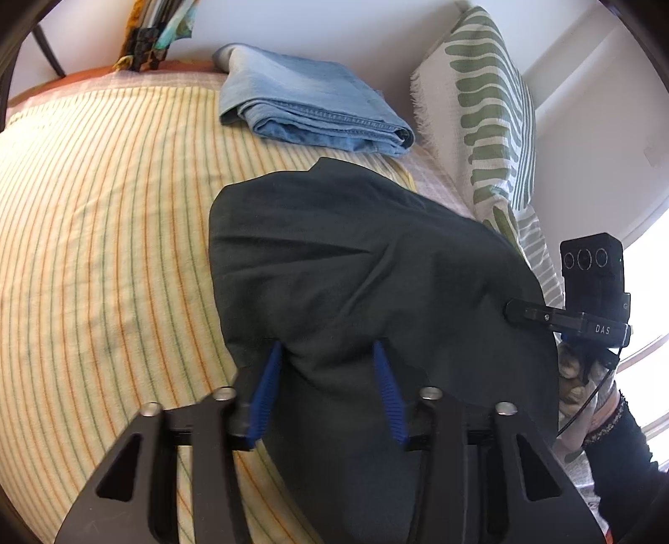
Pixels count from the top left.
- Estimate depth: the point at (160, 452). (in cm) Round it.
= 5
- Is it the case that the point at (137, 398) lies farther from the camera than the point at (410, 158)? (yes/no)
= No
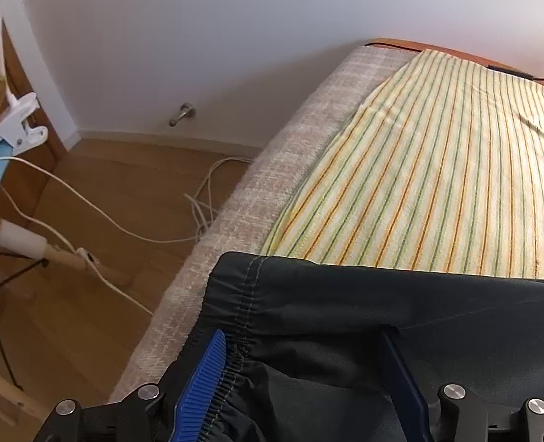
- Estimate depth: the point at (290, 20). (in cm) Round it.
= 48
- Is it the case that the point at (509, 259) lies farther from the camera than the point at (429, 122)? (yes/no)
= No
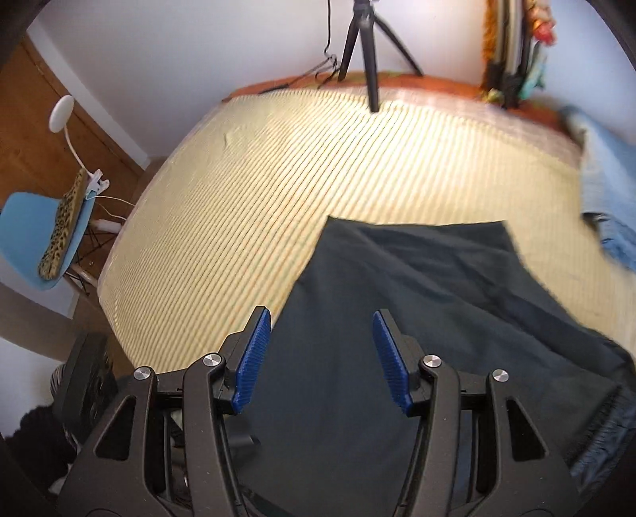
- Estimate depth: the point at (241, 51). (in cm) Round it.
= 43
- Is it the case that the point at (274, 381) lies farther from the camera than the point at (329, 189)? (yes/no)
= No
